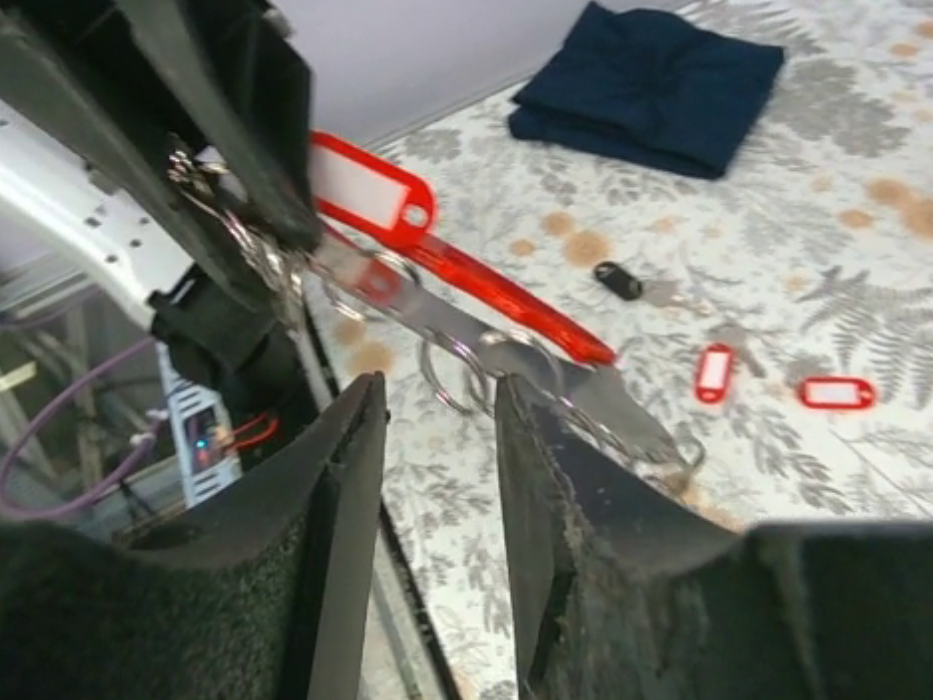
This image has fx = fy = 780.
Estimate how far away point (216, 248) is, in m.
0.189
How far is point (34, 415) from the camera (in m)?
0.699
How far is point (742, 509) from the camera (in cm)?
48.9
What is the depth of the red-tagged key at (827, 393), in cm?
49.3
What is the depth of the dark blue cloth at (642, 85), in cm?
73.7
